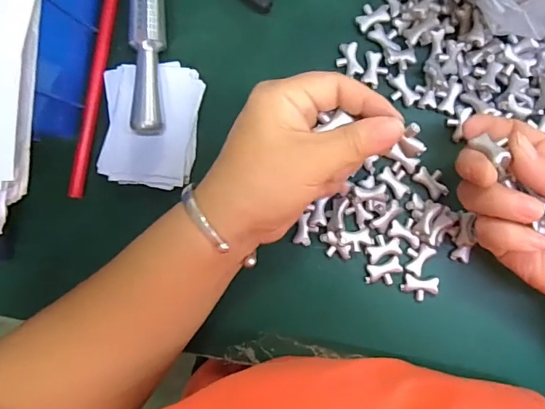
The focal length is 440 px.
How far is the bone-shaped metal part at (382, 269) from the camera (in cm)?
30.3
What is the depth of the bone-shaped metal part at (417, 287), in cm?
30.3
